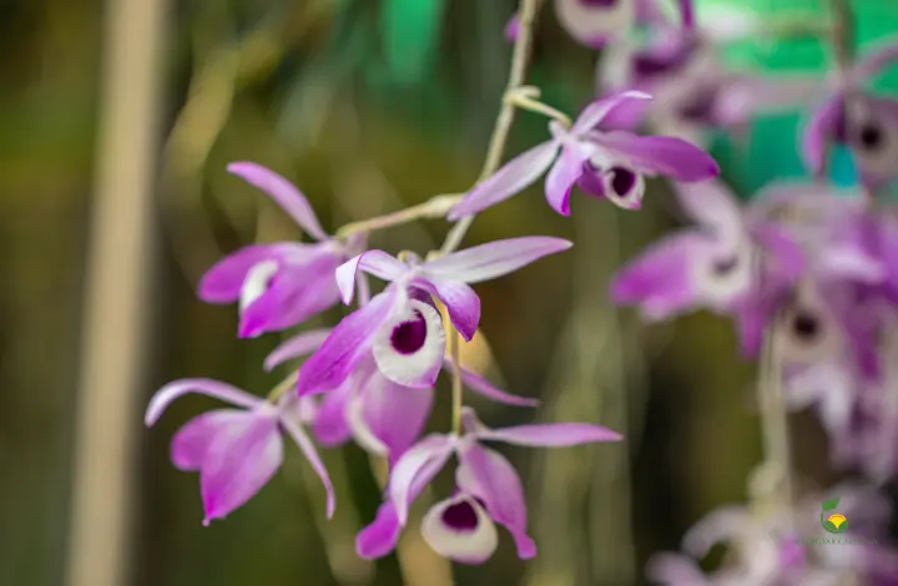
Query: How much farther off is the flower stem at pixel column 773, row 419 than the white orchid lip at pixel column 410, row 344?
[a] 2.7in
[b] 9.0in
[c] 5.0in
[d] 1.5in
Result: [c]
Query: distance from camera to the orchid petal at pixel column 495, row 258?
[a] 8.9in
[b] 5.3in
Result: [a]
Query: Report the depth value at the thin green stem at pixel column 403, row 216.
[a] 14.9in
[b] 9.6in
Result: [b]
Query: Could you estimate how far the purple orchid flower at pixel column 593, row 163 is from the camera?
[a] 8.9in
[b] 4.3in
Result: [a]
Query: What's the z-distance of the spot at pixel column 704, row 69 from the camera?
[a] 4.8in
[b] 21.5in
[c] 7.9in
[d] 13.0in
Result: [d]
Query: Tell me the distance from the viewpoint to the spot at pixel column 593, row 338.
[a] 33.5in
[b] 17.6in
Result: [b]
Query: What depth does the camera see the spot at pixel column 288, row 313 at?
[a] 9.7in
[b] 6.4in
Result: [a]
